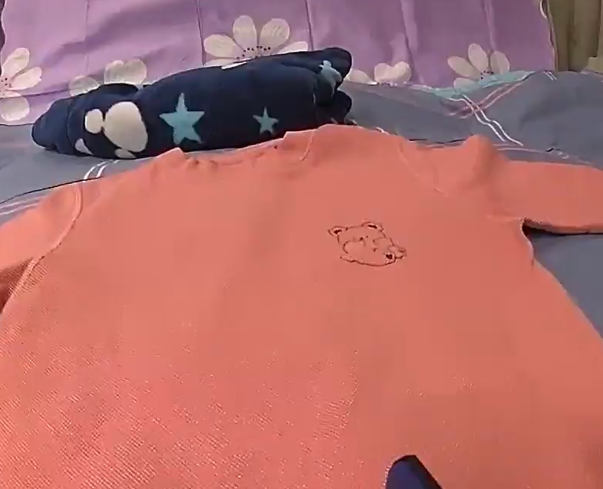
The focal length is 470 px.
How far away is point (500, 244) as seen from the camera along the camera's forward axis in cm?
33.6

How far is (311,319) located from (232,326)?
0.045 metres

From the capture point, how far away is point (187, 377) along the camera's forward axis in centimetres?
22.4

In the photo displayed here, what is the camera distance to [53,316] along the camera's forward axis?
25.5cm

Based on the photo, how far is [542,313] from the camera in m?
0.279

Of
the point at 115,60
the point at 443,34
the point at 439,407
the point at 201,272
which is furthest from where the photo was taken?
the point at 443,34

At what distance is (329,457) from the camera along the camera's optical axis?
0.189 meters

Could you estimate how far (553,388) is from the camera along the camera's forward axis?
227mm

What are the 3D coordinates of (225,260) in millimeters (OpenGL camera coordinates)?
(-50, -10, -311)

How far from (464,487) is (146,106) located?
479mm

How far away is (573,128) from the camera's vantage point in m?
0.715

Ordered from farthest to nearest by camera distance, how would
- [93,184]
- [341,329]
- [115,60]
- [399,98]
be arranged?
[115,60] → [399,98] → [93,184] → [341,329]

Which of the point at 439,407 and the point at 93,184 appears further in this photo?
the point at 93,184

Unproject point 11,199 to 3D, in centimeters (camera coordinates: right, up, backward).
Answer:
(-29.5, 5.8, -42.4)

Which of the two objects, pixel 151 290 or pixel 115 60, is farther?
pixel 115 60

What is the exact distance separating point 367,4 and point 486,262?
0.950 metres

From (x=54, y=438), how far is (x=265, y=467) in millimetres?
101

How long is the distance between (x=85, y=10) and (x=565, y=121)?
1016 millimetres

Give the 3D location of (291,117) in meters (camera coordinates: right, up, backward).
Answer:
(-0.006, 0.127, -0.464)

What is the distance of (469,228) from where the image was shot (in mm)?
355

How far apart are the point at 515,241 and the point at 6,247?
387mm

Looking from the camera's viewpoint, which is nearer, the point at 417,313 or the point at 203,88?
the point at 417,313

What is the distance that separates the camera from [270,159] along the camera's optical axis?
426mm
